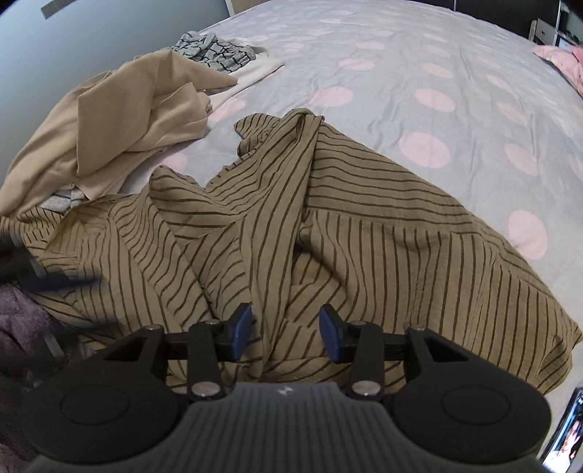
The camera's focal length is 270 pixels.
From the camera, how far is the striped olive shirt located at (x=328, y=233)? 0.258 metres
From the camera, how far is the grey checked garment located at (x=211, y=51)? 0.458 metres
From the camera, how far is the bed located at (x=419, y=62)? 0.432 metres
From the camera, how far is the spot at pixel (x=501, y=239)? 0.223 metres
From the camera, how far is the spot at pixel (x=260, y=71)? 0.436 metres
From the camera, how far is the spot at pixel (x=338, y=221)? 0.263 metres
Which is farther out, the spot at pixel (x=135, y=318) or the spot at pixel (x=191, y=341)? the spot at pixel (x=135, y=318)
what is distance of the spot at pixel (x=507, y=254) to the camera 0.218 metres
